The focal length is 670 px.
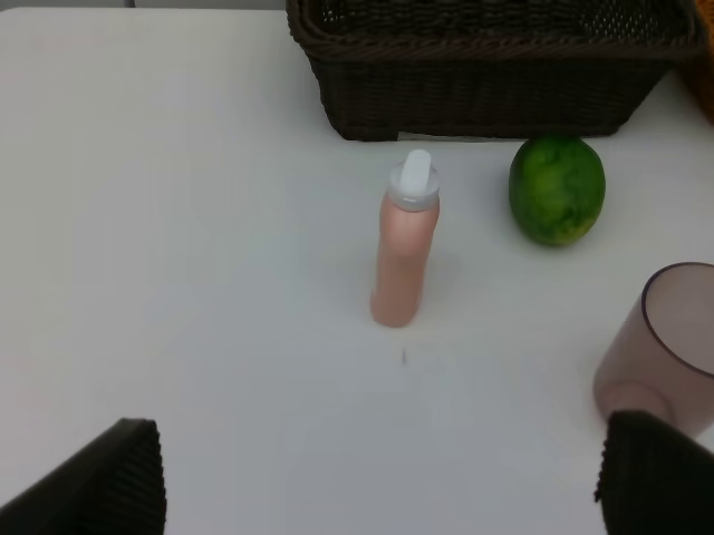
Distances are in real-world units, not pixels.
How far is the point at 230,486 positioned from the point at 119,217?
209mm

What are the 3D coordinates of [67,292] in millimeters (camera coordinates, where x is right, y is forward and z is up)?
(-188, 433, -13)

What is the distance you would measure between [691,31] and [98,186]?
43.6cm

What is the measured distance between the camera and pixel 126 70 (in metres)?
0.563

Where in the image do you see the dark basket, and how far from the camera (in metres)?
[491, 67], 0.471 metres

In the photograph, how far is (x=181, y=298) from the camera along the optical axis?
437mm

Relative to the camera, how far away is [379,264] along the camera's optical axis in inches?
15.58

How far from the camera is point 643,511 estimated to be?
10.6 centimetres

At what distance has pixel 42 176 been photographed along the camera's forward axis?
0.489m

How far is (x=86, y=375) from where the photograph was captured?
1.316ft

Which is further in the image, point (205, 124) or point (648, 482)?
point (205, 124)

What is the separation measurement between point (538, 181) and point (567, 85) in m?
0.091

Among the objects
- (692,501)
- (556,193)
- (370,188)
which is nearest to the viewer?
(692,501)

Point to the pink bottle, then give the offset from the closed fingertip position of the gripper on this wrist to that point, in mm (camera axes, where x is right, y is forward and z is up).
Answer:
[404,245], offset (19, 243, 44)

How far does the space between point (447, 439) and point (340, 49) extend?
261mm

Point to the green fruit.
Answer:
(557, 190)

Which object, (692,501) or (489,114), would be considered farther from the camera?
(489,114)

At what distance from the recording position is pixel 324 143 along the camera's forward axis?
529mm

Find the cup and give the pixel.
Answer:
[669, 346]

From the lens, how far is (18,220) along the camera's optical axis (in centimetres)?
46.4

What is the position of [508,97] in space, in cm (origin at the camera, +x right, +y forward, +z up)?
(10.6, 49.9, 12.8)
